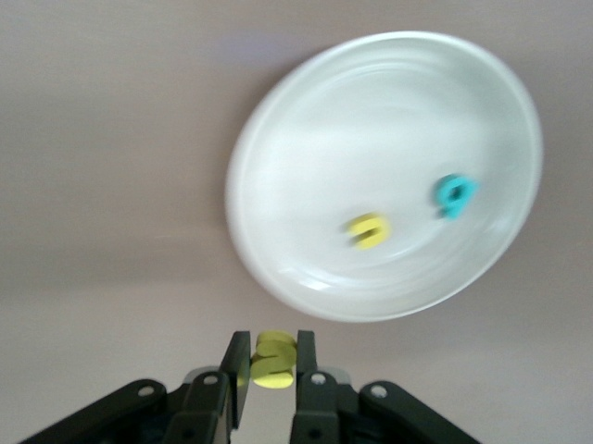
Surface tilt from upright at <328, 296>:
60°
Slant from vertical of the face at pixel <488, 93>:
51°
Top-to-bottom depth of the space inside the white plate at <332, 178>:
0.021 m
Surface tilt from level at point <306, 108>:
29°
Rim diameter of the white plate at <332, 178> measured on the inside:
0.193 m
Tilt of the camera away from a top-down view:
27°
